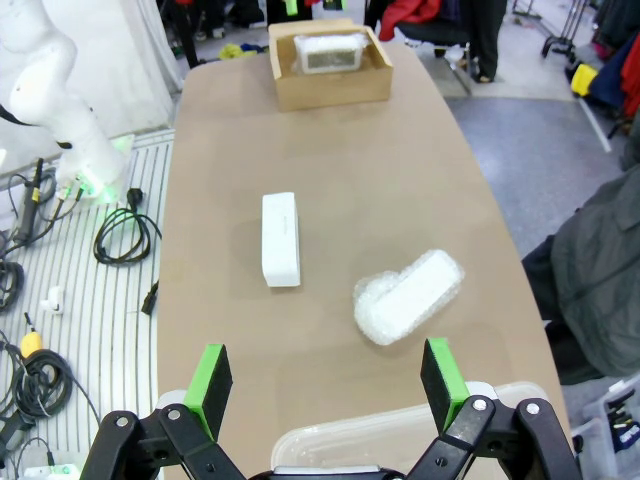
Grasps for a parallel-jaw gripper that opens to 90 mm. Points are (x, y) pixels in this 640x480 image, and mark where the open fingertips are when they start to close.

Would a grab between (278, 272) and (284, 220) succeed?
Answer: No

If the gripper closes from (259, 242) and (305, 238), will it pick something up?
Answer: Yes

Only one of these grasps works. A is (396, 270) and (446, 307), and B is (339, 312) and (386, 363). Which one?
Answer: A

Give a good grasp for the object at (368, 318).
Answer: [[387, 273], [433, 320]]

